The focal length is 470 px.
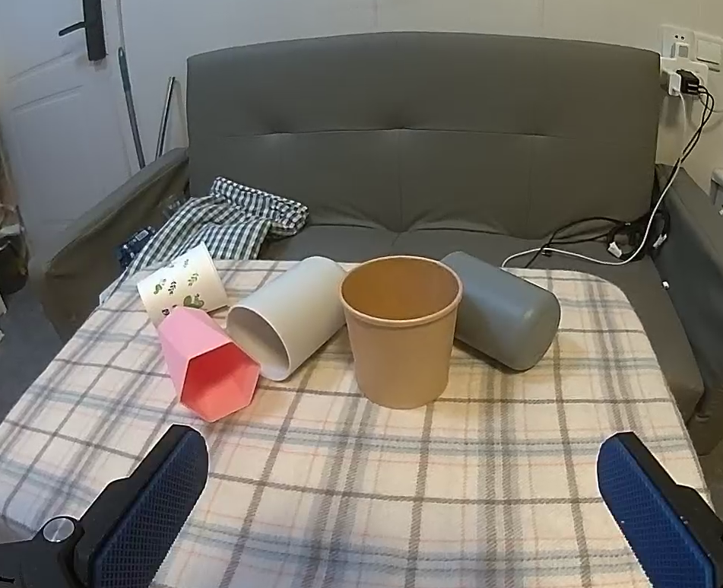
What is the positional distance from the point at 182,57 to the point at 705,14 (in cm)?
137.2

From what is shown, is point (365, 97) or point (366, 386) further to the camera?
point (365, 97)

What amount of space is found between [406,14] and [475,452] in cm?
100.3

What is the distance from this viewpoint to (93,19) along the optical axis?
3.617 ft

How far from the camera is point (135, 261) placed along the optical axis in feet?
2.943

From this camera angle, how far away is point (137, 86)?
3.982ft

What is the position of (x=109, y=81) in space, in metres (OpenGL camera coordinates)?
(-0.819, 0.671, -1.230)

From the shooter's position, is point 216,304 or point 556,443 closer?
point 556,443

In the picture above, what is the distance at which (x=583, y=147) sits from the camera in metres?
0.884

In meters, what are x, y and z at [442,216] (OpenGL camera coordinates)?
(0.181, 0.174, -1.030)

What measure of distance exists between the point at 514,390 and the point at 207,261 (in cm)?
29.9

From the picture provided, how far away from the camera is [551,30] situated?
881 millimetres

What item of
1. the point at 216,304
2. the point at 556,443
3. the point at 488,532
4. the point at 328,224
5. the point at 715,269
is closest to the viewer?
the point at 488,532

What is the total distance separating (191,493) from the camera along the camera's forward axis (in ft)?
0.317

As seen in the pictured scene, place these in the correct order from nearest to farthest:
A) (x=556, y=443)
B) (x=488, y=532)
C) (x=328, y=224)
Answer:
1. (x=488, y=532)
2. (x=556, y=443)
3. (x=328, y=224)

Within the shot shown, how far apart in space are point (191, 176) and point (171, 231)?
28.0 cm

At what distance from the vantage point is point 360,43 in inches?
36.75

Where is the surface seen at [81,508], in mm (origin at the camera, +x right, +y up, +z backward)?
(-204, -151, -266)

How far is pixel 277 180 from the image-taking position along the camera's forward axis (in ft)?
3.610

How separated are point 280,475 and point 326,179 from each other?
34.06 inches

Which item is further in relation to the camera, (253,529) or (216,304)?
(216,304)

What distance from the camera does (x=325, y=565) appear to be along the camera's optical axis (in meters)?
0.236

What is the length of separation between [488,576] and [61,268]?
937 mm
